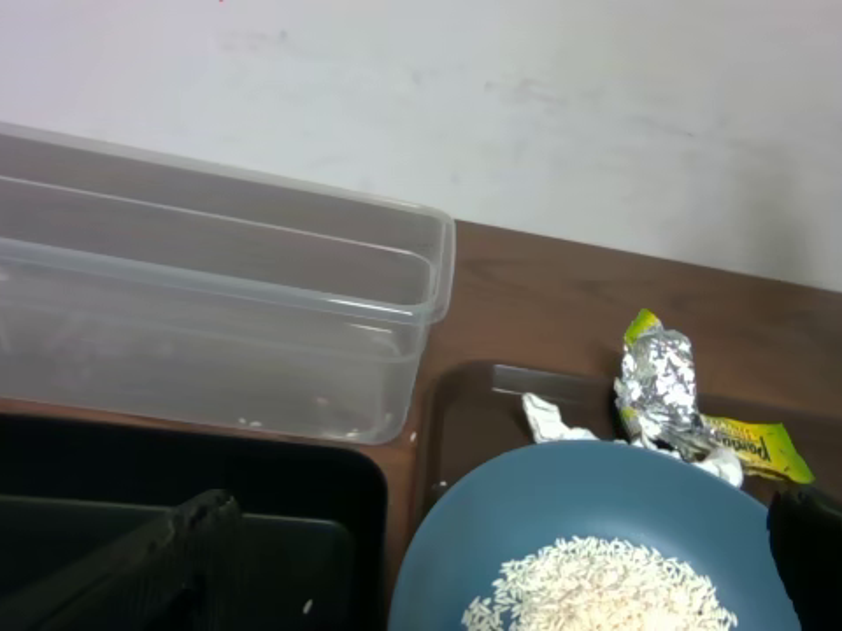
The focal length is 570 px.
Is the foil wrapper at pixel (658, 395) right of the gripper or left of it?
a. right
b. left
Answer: a
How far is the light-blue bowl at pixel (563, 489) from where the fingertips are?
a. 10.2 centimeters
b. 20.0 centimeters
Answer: b
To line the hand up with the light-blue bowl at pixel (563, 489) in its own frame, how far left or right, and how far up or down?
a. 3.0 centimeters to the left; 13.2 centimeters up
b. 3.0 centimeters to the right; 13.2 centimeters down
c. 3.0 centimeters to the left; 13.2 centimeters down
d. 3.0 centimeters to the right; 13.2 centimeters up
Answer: b
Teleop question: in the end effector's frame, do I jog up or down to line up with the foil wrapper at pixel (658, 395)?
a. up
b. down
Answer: b
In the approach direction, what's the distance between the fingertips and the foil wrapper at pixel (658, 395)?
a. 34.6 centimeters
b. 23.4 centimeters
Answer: b
